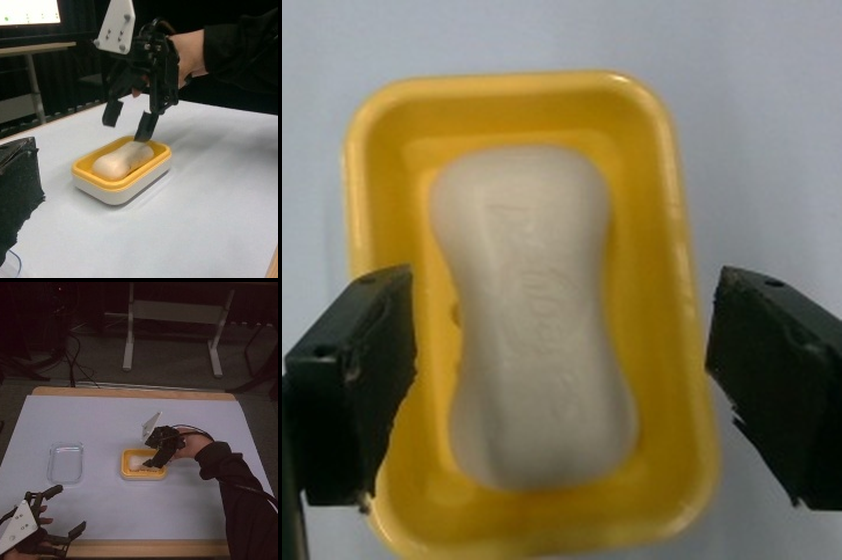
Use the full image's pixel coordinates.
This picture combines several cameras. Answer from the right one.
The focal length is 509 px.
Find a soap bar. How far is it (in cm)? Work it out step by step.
Position in the image: (540, 316)
Opposite edges: (518, 147), (549, 488)
Size in the image = sqrt((549 - 518)**2 + (488 - 147)**2) = 342 px
Actual size ~ 8.8 cm
Distance from the camera = focal length * actual size / size in the image = 509 * 8.8 / 342 = 13.1 cm
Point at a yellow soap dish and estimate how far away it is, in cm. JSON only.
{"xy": [378, 150], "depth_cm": 14.2}
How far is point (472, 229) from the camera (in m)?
0.130
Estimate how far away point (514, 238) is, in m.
0.128
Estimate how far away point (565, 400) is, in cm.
12.4
